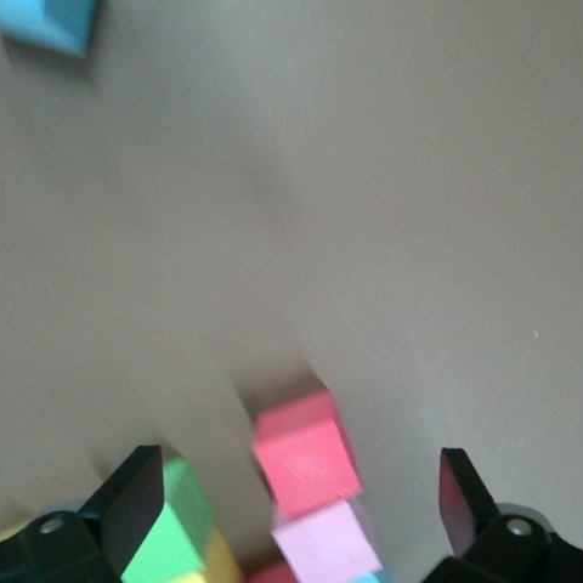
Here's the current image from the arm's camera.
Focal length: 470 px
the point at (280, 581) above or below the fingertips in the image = below
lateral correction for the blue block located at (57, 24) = left
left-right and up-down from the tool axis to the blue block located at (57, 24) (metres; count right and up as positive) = -0.166, +0.225
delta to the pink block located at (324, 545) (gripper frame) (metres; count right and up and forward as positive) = +0.006, -0.131, +0.160
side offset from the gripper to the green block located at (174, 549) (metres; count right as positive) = -0.102
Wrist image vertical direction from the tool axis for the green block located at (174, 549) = down
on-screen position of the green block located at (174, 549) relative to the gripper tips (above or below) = below
